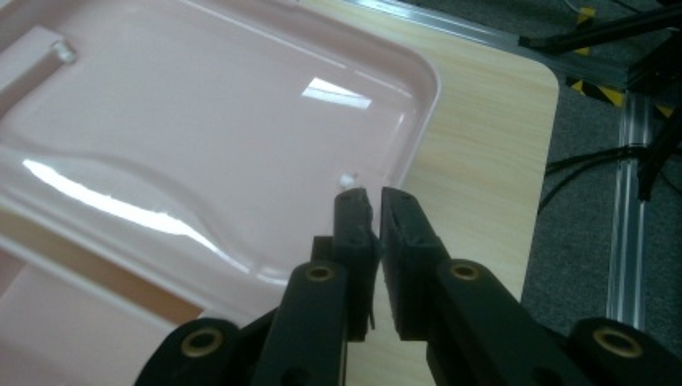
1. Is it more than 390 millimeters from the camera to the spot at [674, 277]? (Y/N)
Y
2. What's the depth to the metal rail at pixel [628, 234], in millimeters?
895 millimeters
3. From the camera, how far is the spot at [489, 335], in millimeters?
53 millimeters
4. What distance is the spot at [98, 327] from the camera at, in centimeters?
23.2 centimeters
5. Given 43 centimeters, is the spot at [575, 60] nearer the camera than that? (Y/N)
N
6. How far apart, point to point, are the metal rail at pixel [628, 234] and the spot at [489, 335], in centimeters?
111.1 centimeters
